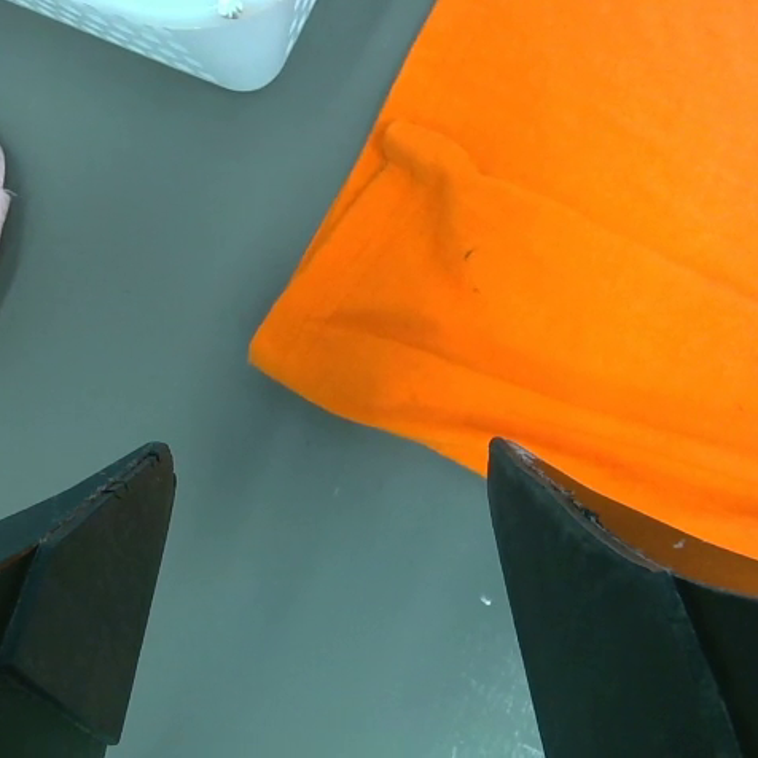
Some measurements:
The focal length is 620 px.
If I flick the orange fabric at column 564, row 260 sideways toward whichever left-or-right border of the image is closest, does it go left or right?
A: right B: left
A
Which edge of the photo, right or left, is the orange fabric at column 564, row 260 farther from?
A: left B: right
A
